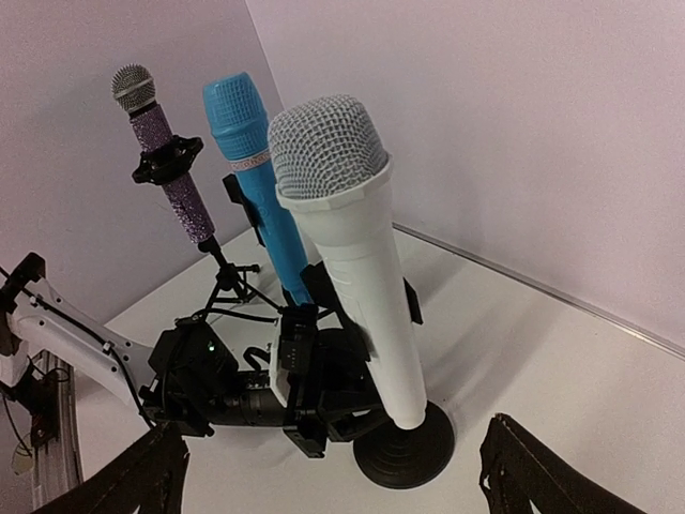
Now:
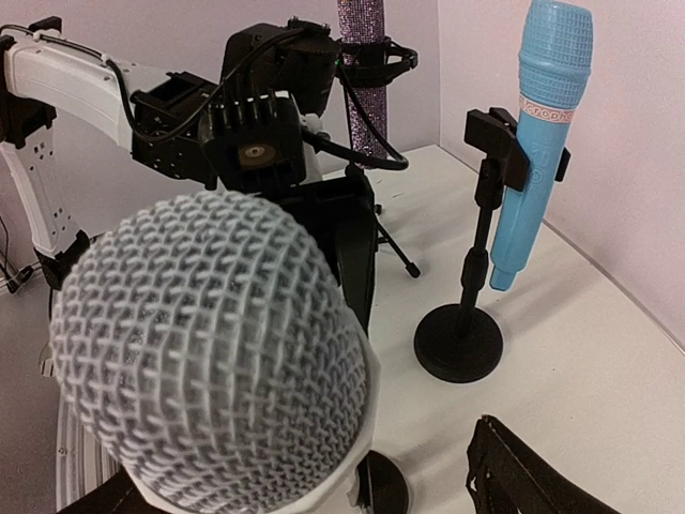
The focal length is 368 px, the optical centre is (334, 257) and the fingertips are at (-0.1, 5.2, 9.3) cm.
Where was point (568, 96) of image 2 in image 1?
[252, 145]
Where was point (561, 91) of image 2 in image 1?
[244, 144]
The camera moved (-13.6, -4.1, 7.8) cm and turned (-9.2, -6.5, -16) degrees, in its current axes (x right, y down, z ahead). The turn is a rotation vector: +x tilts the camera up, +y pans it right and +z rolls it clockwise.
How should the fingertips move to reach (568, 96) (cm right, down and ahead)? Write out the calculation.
Same point in image 1: (252, 145)
Lens distortion: too large to triangulate
Depth by eye ≈ 16.8 cm
Right of the camera ≈ 13.4 cm
Down from the camera ≈ -9.2 cm
From the fingertips = (right, down, depth) − fingertips = (13.4, -9.2, 16.8) − (-0.1, 5.2, 9.3) = (13.5, -14.4, 7.5) cm
Would the fingertips close on that exact spot? no
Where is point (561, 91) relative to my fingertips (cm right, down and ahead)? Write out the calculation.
Same point in image 1: (244, 144)
Lens distortion: too large to triangulate
Depth by eye ≈ 16.6 cm
Right of the camera ≈ 12.8 cm
Down from the camera ≈ -9.4 cm
From the fingertips = (right, down, depth) − fingertips = (12.8, -9.4, 16.6) − (-0.1, 5.2, 9.3) = (12.9, -14.6, 7.3) cm
Would the fingertips close on that exact spot? no
